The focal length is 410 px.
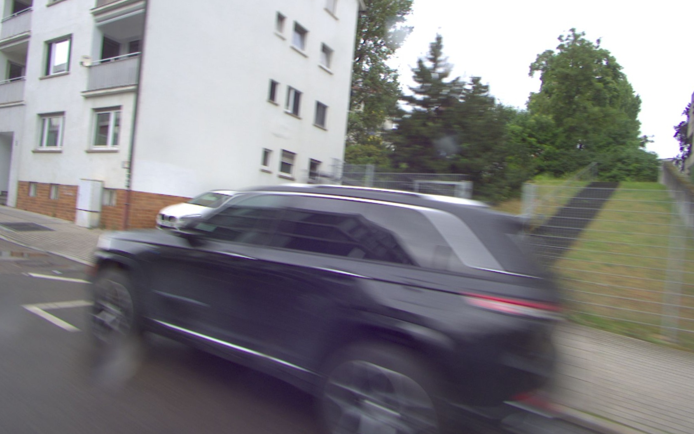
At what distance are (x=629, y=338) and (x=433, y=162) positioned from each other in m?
6.89

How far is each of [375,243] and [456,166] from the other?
11103mm

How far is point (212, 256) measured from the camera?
3399mm

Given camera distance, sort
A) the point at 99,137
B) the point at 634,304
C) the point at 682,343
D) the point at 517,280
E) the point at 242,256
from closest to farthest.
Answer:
the point at 517,280 < the point at 242,256 < the point at 682,343 < the point at 634,304 < the point at 99,137

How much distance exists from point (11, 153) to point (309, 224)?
21.6 m

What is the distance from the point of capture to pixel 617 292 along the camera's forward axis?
9.24 m

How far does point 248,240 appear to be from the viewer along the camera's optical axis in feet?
11.9

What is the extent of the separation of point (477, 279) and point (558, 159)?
35449mm

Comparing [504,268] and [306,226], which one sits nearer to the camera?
[504,268]

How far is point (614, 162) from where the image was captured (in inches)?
1248

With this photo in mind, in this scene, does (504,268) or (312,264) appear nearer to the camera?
(504,268)

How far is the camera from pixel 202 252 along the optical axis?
3.41m

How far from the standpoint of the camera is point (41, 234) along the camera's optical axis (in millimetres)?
10838

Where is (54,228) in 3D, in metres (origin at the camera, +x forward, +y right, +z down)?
(12.09, -8.66, 0.33)

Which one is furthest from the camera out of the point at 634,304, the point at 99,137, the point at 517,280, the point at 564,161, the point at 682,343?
the point at 564,161

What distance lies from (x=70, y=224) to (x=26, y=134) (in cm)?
570

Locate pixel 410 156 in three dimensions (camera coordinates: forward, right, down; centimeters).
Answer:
(1259, 197, -181)

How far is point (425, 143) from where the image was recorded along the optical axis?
13.4 m

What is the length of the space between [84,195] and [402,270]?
13.7 metres

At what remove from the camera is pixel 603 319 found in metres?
7.92

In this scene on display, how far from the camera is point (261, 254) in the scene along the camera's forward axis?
313cm

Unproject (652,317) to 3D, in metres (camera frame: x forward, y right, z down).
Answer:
(8.09, 6.13, 1.94)

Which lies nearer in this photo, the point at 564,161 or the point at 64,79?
the point at 64,79
